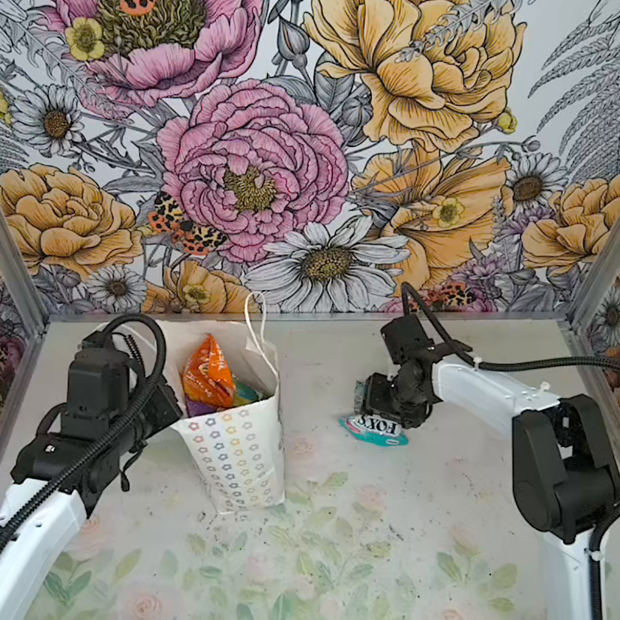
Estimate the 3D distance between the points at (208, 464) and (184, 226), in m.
0.509
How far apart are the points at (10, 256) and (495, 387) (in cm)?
93.7
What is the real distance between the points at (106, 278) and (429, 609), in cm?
88.3
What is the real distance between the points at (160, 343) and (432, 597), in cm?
57.5
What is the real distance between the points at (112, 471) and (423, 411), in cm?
54.9
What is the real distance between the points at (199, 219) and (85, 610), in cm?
70.1
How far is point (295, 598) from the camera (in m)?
0.862
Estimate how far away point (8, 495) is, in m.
0.515
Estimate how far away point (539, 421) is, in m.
0.593
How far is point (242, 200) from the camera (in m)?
1.062
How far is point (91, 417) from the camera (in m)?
0.585
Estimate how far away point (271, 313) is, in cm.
127.5
